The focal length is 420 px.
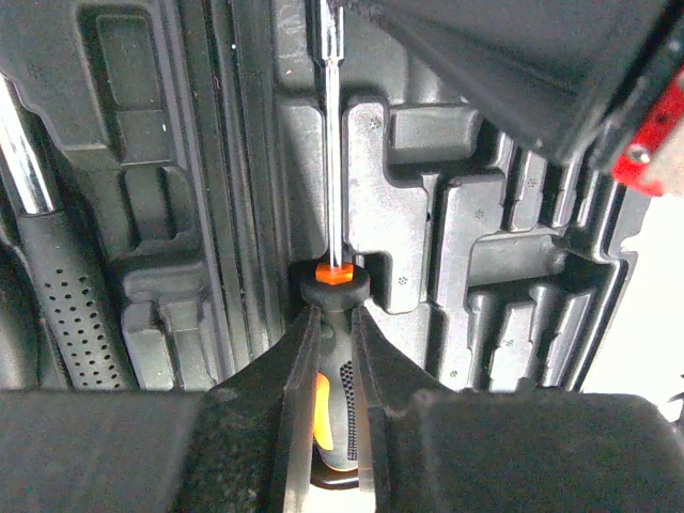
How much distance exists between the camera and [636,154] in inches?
2.04

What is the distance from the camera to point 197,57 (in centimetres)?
10.0

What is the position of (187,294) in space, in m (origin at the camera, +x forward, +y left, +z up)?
(0.135, 0.051, -0.011)

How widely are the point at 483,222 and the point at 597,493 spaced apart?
0.413ft

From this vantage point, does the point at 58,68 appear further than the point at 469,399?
Yes

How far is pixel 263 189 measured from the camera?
0.121m

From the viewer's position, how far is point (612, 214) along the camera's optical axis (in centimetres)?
15.4

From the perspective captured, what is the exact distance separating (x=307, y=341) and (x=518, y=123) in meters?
0.070

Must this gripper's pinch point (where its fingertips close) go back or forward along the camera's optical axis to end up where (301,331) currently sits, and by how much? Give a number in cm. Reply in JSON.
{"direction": "back", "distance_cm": 3.6}

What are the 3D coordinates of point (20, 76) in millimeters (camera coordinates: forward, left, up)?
(97, 76, 44)

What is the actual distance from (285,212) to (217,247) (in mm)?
23

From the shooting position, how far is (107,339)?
137mm

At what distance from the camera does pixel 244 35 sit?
101 millimetres

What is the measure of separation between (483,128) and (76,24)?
122 mm

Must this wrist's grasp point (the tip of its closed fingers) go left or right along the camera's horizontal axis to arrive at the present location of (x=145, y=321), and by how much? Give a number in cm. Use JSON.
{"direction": "left", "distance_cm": 6.1}

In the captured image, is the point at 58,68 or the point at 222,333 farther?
the point at 222,333

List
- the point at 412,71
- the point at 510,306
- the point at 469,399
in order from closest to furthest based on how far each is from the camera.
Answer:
the point at 469,399, the point at 412,71, the point at 510,306

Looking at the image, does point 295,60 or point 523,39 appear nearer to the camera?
point 523,39

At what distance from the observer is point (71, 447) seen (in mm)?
31

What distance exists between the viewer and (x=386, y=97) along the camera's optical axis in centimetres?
12.6

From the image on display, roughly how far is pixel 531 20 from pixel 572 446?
0.065 meters

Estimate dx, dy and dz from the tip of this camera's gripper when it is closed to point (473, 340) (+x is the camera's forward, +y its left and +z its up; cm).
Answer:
(2.4, -5.8, -1.4)

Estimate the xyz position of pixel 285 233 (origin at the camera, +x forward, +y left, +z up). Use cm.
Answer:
(13.2, 1.9, 0.9)

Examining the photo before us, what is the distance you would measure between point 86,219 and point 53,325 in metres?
0.035

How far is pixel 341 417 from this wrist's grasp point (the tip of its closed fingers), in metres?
0.045

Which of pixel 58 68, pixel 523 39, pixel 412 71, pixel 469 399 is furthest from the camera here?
pixel 412 71

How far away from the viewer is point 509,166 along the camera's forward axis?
0.144 m
